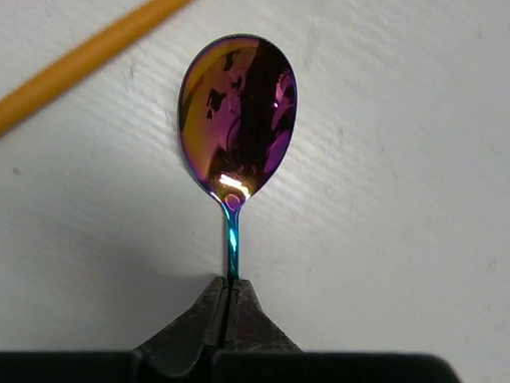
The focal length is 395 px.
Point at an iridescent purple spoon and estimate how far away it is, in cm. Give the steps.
Position in the image: (238, 114)
Edges: (180, 135), (276, 169)
Apparent size = √((276 - 180)² + (169 - 135)²) = 102 px
Physical size ≈ 3.5 cm
Depth = focal length × physical size / apparent size = 395 × 3.5 / 102 = 13.6 cm
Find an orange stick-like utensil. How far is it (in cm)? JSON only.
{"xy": [53, 74], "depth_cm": 12.6}
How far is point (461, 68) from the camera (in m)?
0.154
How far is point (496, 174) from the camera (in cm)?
16.5
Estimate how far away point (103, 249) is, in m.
0.141
